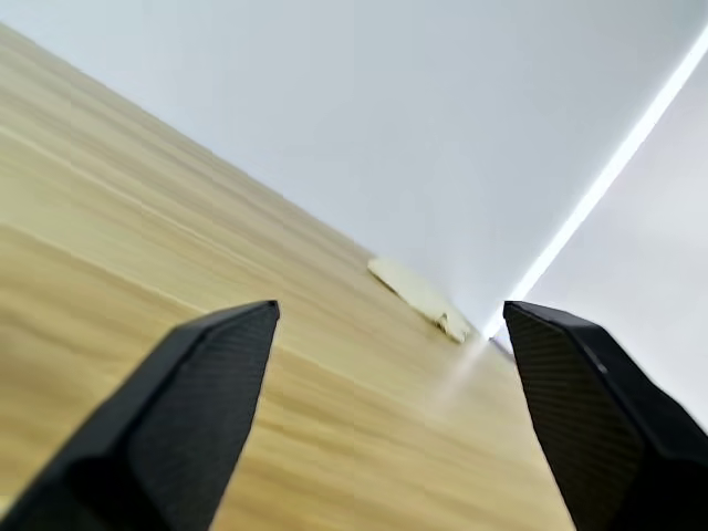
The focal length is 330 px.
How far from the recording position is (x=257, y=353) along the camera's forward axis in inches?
3.52

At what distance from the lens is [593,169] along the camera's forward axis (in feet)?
2.413

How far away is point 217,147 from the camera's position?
0.586m

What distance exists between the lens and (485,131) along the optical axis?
66.9 centimetres

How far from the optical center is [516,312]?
0.299 feet

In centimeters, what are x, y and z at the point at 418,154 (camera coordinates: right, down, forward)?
(12.1, -25.6, 66.4)

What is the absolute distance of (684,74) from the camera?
2.145 feet

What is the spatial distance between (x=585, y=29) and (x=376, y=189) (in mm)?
496

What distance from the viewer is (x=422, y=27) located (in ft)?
1.914

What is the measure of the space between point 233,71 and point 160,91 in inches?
4.70

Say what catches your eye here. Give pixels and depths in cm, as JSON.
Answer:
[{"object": "bright light strip", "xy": [621, 165], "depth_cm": 71.9}]

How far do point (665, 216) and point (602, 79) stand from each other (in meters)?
0.300

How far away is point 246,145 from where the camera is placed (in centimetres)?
59.4

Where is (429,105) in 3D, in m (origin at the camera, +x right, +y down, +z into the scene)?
(0.136, -0.336, 0.634)

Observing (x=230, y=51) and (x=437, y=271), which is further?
(x=437, y=271)

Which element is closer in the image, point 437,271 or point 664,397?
point 664,397

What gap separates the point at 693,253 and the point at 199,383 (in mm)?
857
